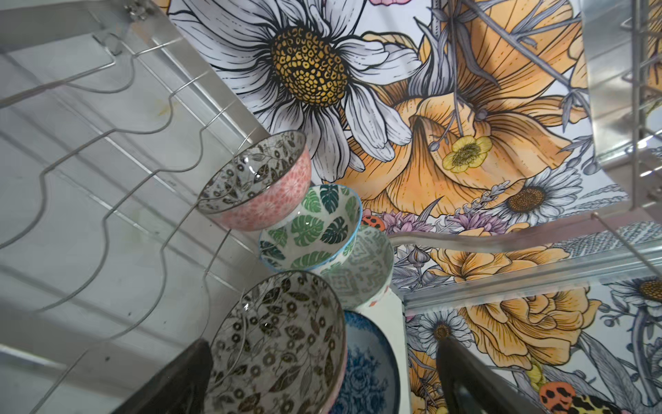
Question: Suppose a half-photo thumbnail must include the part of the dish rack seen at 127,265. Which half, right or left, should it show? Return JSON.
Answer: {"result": "left"}

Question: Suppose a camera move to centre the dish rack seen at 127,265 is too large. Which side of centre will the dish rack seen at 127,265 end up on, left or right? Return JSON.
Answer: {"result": "right"}

